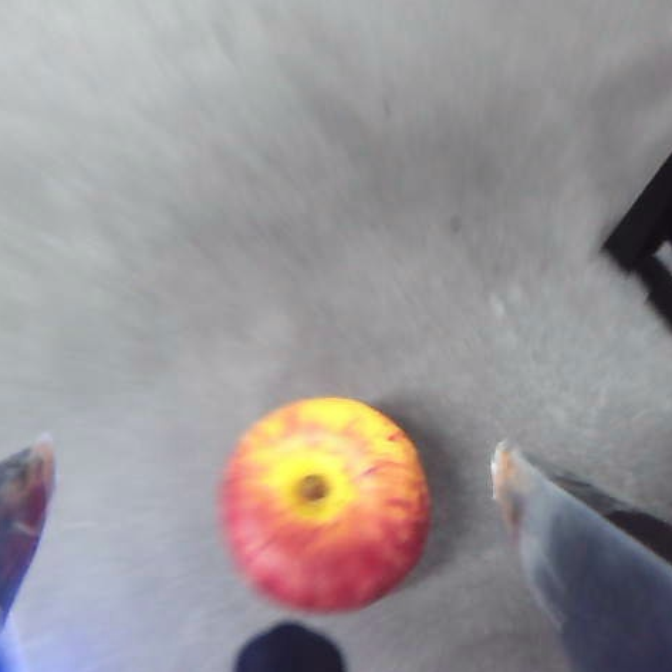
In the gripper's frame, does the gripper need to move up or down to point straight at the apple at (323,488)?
You'd move down.
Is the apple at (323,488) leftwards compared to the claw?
No.
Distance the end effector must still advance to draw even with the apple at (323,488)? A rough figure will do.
Still 5 cm.
